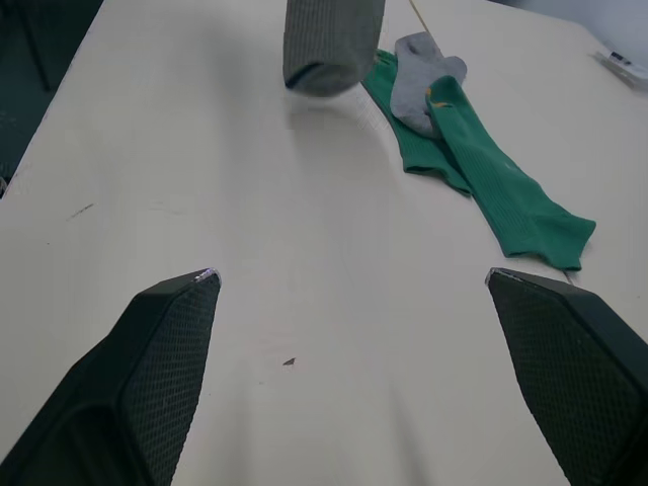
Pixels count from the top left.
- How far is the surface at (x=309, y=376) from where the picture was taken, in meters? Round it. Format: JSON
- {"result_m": 0.21}
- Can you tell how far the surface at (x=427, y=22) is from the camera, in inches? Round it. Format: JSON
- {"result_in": 23}
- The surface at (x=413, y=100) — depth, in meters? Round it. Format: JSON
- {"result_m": 0.40}
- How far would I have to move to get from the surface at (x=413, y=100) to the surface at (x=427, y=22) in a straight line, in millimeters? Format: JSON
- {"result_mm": 277}
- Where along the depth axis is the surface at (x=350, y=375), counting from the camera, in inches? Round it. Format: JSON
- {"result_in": 9}
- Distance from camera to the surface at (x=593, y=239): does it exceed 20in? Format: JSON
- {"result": false}
